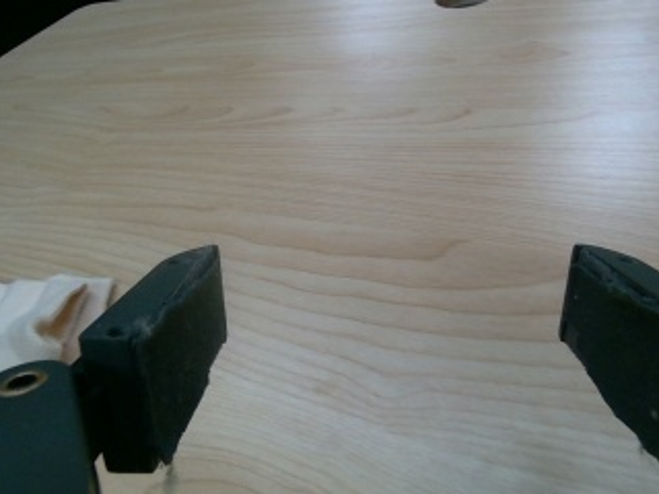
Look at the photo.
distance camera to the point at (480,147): 0.227 meters
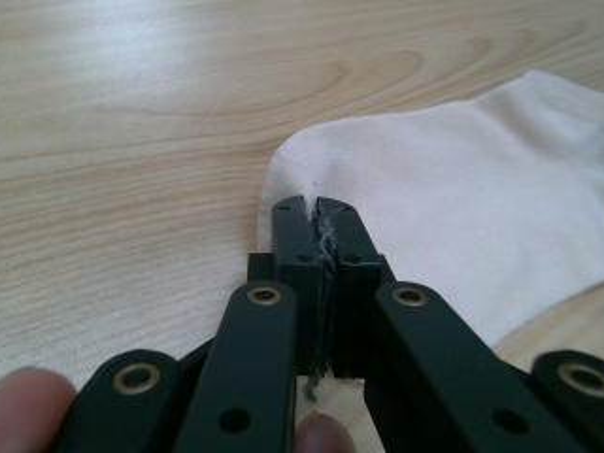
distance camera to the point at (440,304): 0.072 meters
